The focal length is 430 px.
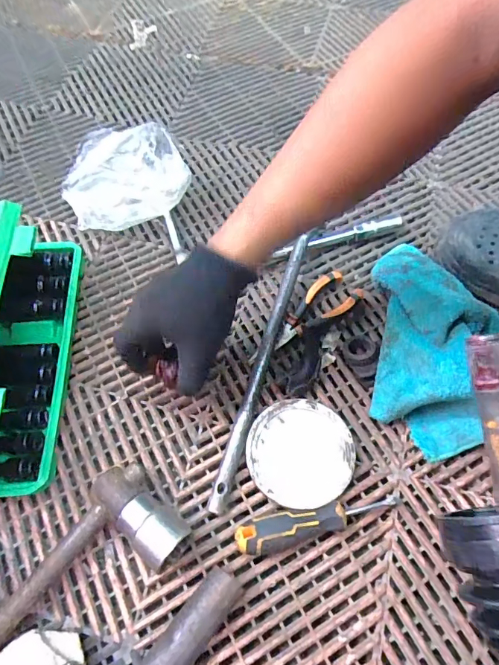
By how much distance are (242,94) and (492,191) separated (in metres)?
0.399

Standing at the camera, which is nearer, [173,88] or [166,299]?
[166,299]

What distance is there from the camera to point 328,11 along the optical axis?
78.1cm

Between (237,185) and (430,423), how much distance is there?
0.394m

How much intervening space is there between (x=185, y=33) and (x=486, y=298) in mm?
685

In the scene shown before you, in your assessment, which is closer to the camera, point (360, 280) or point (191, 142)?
point (360, 280)

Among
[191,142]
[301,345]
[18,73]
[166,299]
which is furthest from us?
[18,73]

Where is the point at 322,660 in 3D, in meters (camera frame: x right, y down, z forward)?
(0.059, 0.267, 0.347)

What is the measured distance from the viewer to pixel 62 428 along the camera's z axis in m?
0.440

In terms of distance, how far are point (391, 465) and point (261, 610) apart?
17.7cm

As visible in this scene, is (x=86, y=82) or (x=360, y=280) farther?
(x=86, y=82)

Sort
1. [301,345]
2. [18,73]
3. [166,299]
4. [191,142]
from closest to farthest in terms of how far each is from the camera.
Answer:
1. [166,299]
2. [301,345]
3. [191,142]
4. [18,73]

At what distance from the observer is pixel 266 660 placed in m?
0.350

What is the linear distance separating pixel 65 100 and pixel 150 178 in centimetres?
27.8

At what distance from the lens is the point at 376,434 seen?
0.436 metres

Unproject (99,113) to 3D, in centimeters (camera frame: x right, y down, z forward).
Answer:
(-23.3, -34.0, 66.1)

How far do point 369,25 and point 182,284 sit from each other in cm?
73.4

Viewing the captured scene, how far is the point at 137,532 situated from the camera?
1.193 feet

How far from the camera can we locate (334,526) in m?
0.373

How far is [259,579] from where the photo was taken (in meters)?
0.376

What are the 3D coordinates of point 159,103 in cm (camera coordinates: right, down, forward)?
(-14.3, -36.5, 67.7)

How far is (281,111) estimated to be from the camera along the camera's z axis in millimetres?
656

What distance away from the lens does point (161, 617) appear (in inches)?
14.43
